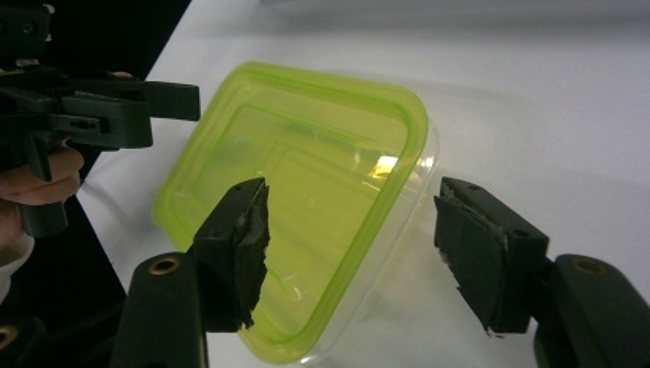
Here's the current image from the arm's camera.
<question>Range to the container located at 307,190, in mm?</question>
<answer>around 200 millimetres</answer>
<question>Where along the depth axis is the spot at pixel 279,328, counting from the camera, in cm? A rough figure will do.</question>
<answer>around 18 centimetres</answer>
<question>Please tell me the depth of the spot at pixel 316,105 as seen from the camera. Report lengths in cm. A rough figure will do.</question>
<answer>around 22 centimetres</answer>
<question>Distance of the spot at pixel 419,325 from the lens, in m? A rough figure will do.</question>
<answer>around 0.14 metres</answer>
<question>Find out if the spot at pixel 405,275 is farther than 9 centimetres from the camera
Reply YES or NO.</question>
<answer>YES</answer>
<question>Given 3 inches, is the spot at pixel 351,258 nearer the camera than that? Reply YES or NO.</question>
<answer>NO</answer>
